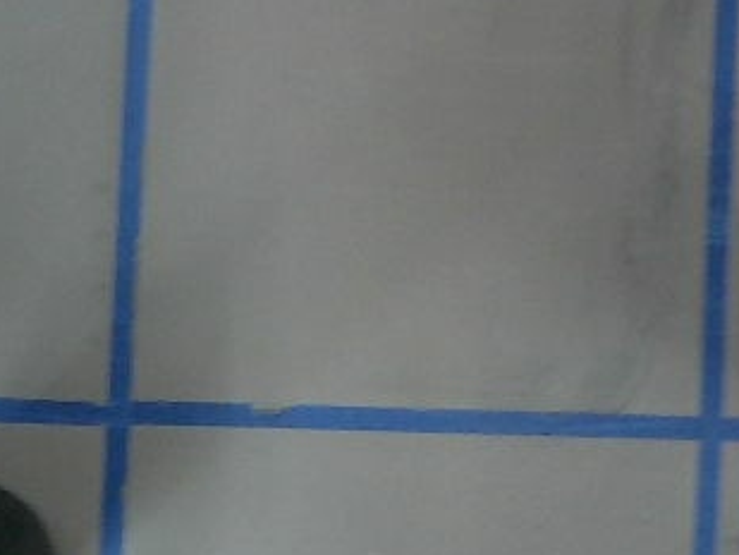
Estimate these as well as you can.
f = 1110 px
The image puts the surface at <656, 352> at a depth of 471 mm.
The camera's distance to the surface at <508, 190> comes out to 462 mm.
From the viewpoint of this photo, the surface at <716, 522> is 477 mm away.
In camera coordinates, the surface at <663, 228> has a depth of 468 mm.
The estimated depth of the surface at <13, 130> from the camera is 442 mm.
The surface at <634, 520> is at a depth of 474 mm.
